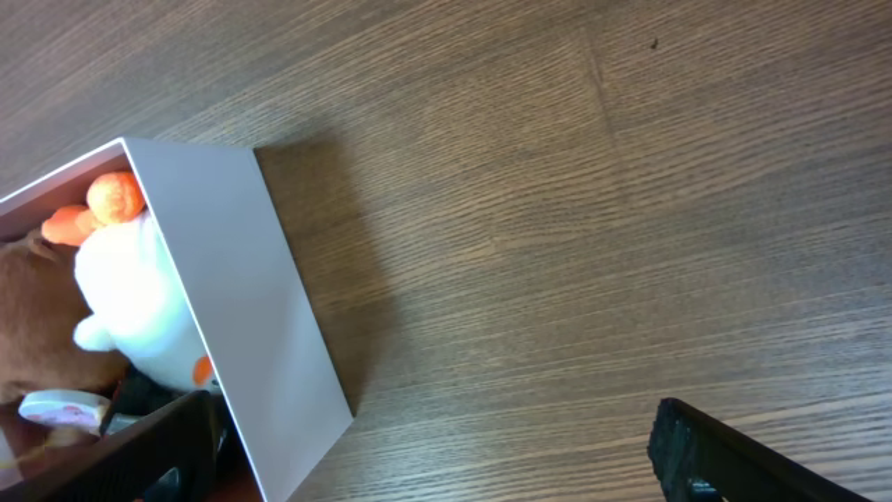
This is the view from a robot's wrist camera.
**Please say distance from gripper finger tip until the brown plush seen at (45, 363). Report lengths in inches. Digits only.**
11.1

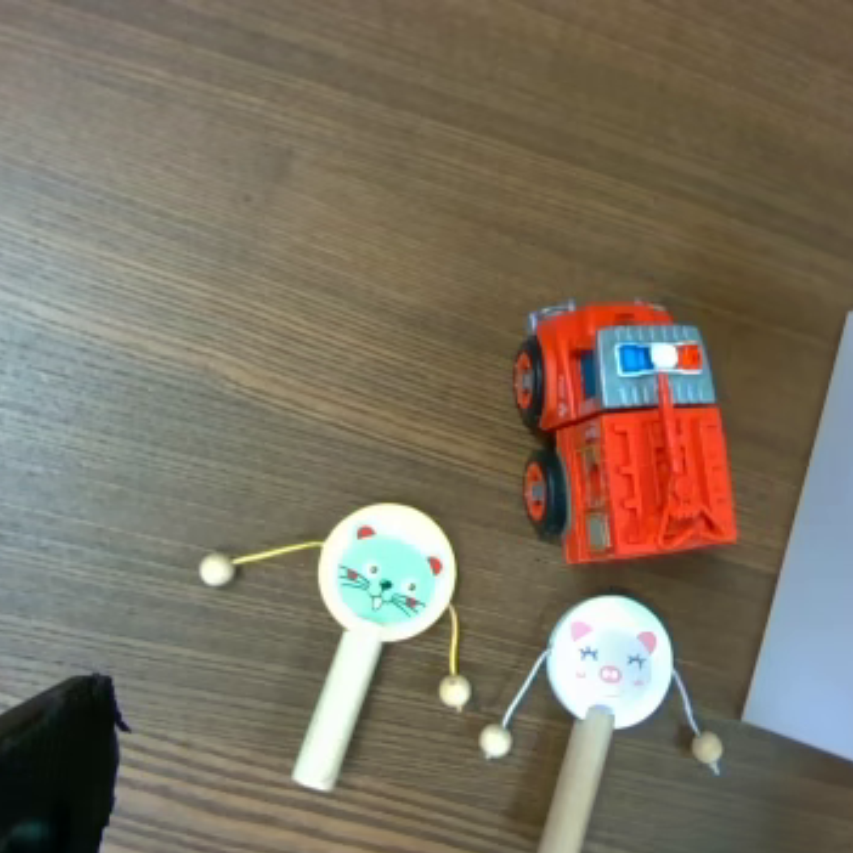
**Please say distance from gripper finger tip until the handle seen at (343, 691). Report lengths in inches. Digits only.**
7.6

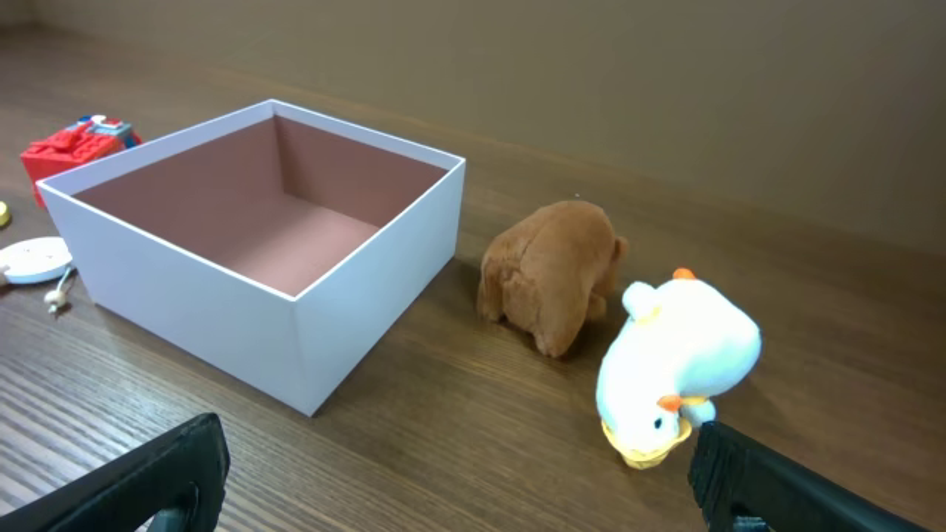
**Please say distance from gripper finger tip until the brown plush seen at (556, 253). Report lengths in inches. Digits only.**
8.9

